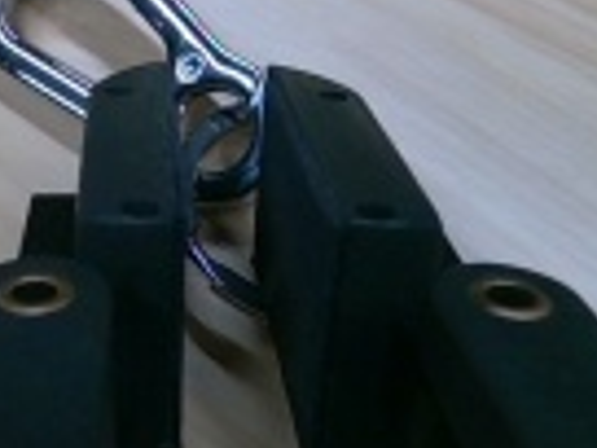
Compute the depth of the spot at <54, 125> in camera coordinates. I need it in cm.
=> 11.9
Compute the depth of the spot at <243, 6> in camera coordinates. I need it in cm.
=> 12.7
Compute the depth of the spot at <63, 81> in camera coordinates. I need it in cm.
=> 11.5
